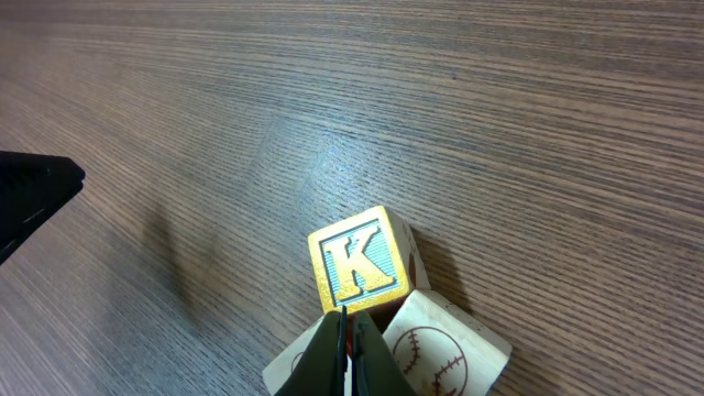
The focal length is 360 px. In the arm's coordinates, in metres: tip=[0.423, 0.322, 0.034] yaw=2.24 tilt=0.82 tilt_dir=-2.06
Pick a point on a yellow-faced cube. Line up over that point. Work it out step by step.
Yellow-faced cube: pixel (367, 263)
Spot straight below the gripper: (394, 323)
Error right in the picture ≈ 0.001 m
Error up in the picture ≈ 0.019 m
Picture right, in the arm's axes = (cos(yaw), sin(yaw)) = (cos(2.24), sin(2.24)) = (-0.620, 0.784)
Picture up, in the arm's axes = (-sin(yaw), cos(yaw)) = (-0.784, -0.620)
Move = error right · picture right + error up · picture up = 0.001 · (-0.620, 0.784) + 0.019 · (-0.784, -0.620) = (-0.016, -0.011) m
New position = tip + move = (0.423, 0.322) + (-0.016, -0.011) = (0.407, 0.311) m
Length of the move = √((-0.016)² + (-0.011)²) = 0.019 m
Lined up to begin with (within 0.02 m)? 0.019 < 0.02, so yes
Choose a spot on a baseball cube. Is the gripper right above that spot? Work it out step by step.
Baseball cube: pixel (451, 353)
Spot straight below the gripper: (394, 323)
Error right in the picture ≈ 0.024 m
Error up in the picture ≈ -0.006 m
Picture right, in the arm's axes = (cos(yaw), sin(yaw)) = (cos(2.24), sin(2.24)) = (-0.620, 0.784)
Picture up, in the arm's axes = (-sin(yaw), cos(yaw)) = (-0.784, -0.620)
Move = error right · picture right + error up · picture up = 0.024 · (-0.620, 0.784) + (-0.006) · (-0.784, -0.620) = (-0.010, 0.023) m
New position = tip + move = (0.423, 0.322) + (-0.010, 0.023) = (0.413, 0.345) m
Length of the move = √((-0.010)² + 0.023²) = 0.025 m
Lined up (within 0.02 m)? 0.025 ≥ 0.02, so no
